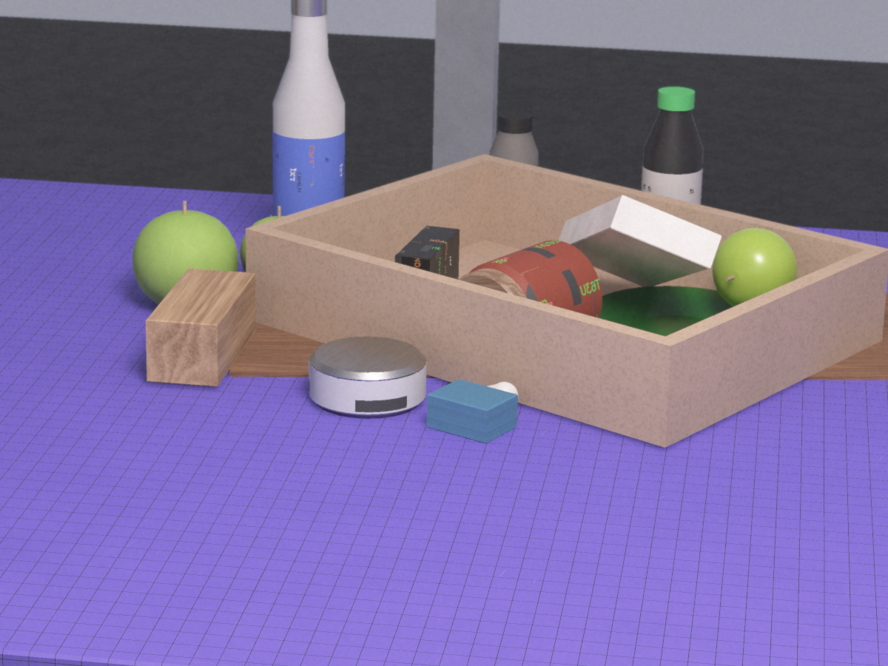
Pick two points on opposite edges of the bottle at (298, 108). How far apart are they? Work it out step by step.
Physical size ≈ 5.9 cm
Endpoints: (273, 108), (344, 108)
Size in pixels = 344 - 273 = 71 px
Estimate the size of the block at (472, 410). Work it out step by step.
Physical size ≈ 6.5 cm
Endpoints: (427, 399), (516, 422)
Size in pixels = sqrt((516 - 427)^2 + (422 - 399)^2) = 92 px
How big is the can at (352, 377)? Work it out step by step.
Physical size ≈ 8.3 cm
Endpoints: (309, 377), (425, 377)
Size in pixels = 425 - 309 = 116 px
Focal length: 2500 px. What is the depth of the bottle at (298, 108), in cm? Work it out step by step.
Distance from the camera = focal length * physical size / size in pixels = 2500 * 5.9 / 71 = 207.7 cm
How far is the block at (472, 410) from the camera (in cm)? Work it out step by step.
Distance from the camera = focal length * physical size / size in pixels = 2500 * 6.5 / 92 = 176.6 cm
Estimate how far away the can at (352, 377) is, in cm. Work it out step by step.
Distance from the camera = focal length * physical size / size in pixels = 2500 * 8.3 / 116 = 178.9 cm
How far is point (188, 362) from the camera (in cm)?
182.8
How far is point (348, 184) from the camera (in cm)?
524.6
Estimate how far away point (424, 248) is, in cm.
193.2
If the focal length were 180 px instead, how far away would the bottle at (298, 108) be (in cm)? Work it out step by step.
Distance from the camera = focal length * physical size / size in pixels = 180 * 5.9 / 71 = 15.0 cm
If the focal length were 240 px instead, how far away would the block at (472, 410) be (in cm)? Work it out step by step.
Distance from the camera = focal length * physical size / size in pixels = 240 * 6.5 / 92 = 17.0 cm
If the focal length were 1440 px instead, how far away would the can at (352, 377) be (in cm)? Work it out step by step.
Distance from the camera = focal length * physical size / size in pixels = 1440 * 8.3 / 116 = 103.0 cm
